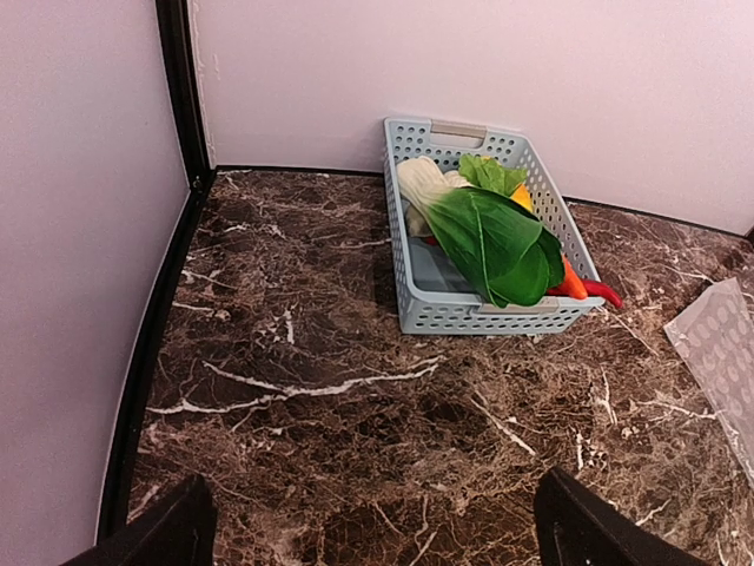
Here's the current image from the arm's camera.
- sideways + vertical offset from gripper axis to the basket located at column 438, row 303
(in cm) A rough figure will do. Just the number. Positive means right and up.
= (6, -6)
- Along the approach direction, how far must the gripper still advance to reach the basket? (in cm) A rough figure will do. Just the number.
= 24
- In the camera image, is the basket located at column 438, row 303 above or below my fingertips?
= above
